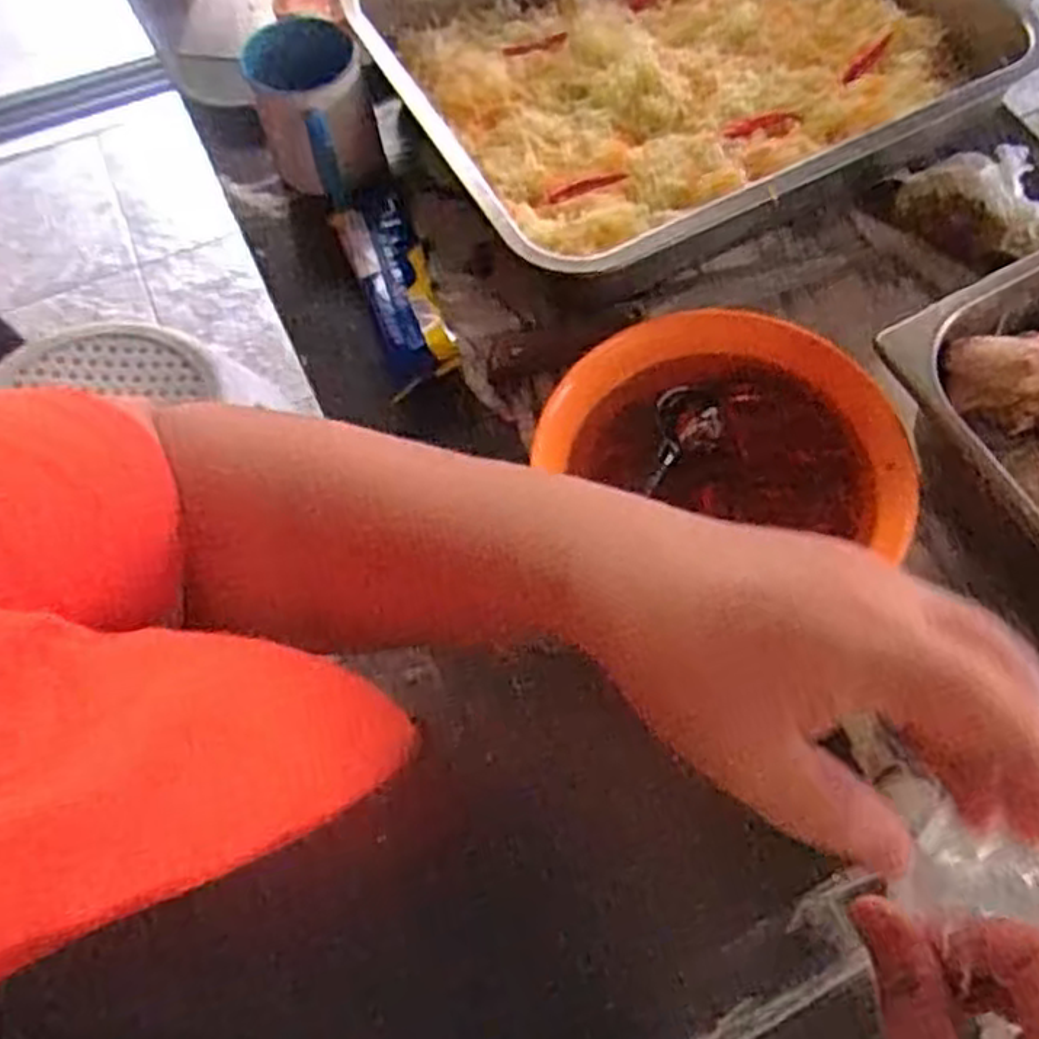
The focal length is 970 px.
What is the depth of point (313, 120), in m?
0.670
